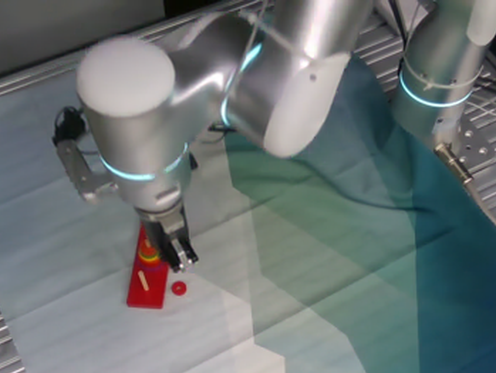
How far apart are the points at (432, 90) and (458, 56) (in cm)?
8.0
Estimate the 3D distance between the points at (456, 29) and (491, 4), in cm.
6.9
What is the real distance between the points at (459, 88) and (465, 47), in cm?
9.5
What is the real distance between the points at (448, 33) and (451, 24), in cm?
1.6
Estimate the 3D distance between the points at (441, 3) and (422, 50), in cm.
9.3
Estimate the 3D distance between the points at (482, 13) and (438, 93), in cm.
17.8
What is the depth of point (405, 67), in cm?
107.6
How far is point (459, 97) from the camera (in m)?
1.083
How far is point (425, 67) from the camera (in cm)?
103.1
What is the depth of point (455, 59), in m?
0.997
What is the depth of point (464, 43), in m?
0.968
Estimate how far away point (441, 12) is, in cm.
94.7
